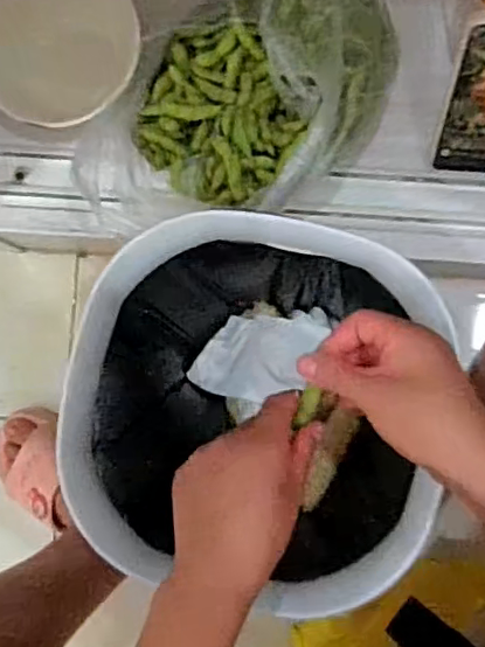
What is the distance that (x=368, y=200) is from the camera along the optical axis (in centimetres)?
64.3

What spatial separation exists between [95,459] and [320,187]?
13.08 inches

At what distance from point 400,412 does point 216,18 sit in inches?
16.64

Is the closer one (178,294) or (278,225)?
(278,225)

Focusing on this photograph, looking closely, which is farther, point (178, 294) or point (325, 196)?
point (325, 196)

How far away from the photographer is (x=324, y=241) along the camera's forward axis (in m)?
0.475

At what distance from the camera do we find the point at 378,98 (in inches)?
24.72

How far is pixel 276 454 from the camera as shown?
388mm

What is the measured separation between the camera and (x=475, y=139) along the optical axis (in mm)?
591

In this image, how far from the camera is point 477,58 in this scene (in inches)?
20.25

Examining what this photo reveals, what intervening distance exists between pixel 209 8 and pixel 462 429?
454mm

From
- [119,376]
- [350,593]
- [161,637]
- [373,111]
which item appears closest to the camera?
[161,637]

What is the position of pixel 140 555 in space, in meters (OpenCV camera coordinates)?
(-0.073, 0.169, 0.478)

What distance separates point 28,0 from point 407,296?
1.474 feet

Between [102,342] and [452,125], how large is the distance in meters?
0.353

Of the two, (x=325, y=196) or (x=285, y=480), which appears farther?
(x=325, y=196)

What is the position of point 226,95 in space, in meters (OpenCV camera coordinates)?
(-0.014, -0.207, 0.617)

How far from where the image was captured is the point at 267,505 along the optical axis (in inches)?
14.93

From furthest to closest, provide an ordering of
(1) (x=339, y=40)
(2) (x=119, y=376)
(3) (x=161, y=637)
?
(1) (x=339, y=40) → (2) (x=119, y=376) → (3) (x=161, y=637)

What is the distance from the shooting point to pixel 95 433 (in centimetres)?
49.5

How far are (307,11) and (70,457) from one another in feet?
1.386

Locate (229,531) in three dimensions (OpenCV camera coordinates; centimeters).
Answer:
(-0.7, 11.9, 37.4)

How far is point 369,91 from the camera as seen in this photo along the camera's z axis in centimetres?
61.3
